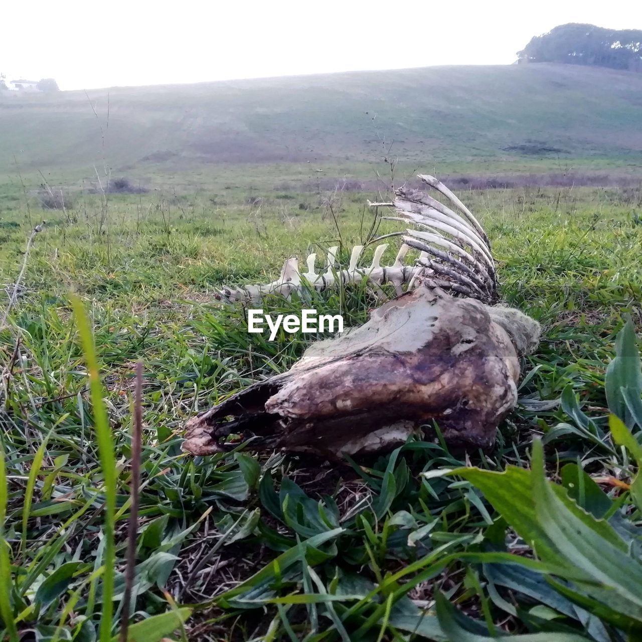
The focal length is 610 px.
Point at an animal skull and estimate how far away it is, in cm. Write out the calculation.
Location: (391, 349)
Edges: (190, 452), (493, 285)
Apparent size = √((493 - 190)² + (452 - 285)²) = 346 px
Real size ≈ 23.0 cm
Distance from the camera = focal length · real size / apparent size = 610 · 23.0 / 346 = 40.5 cm
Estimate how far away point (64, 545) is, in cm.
38.1
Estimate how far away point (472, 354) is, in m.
0.41
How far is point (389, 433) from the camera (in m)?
0.41
